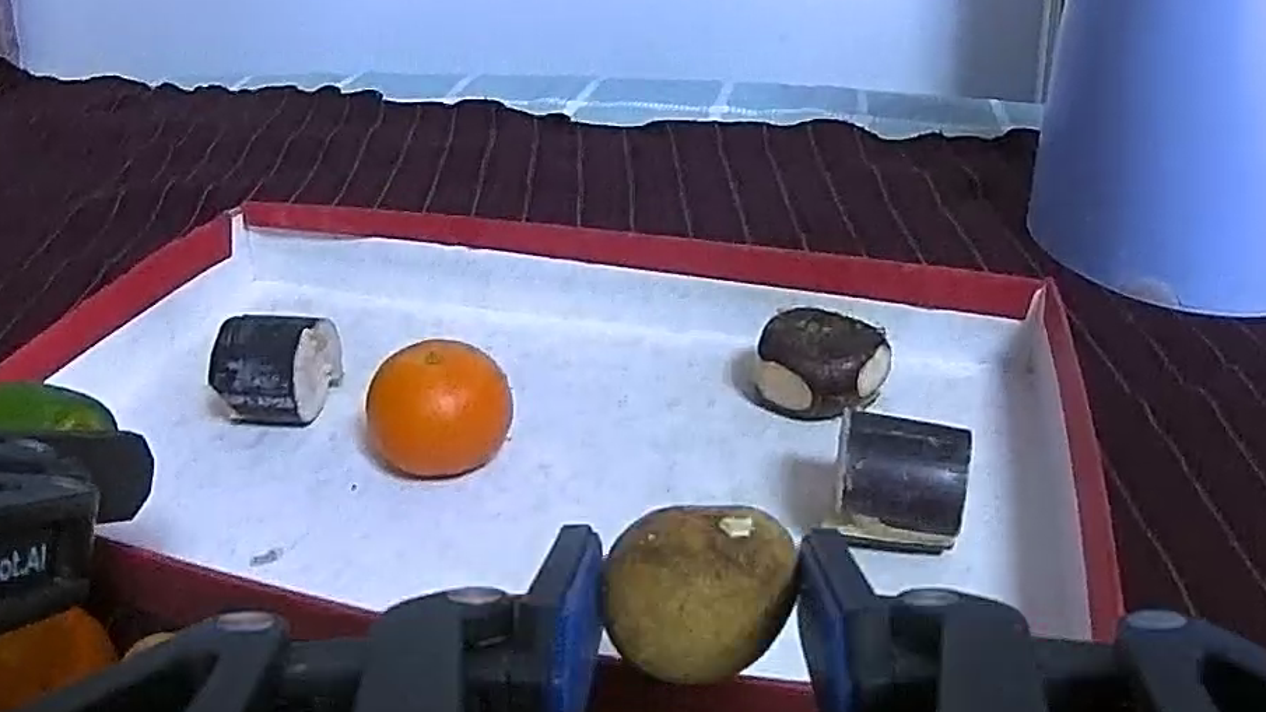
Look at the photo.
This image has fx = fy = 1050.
Question: The orange near (435, 409) — depth (centimeters)?
Answer: 28.2

Question: Give me the width of the orange near (435, 409), please. Measure in centimeters.
Answer: 4.3

Question: Let me know the depth of the blue kettle. Measure in centimeters.
Answer: 38.1

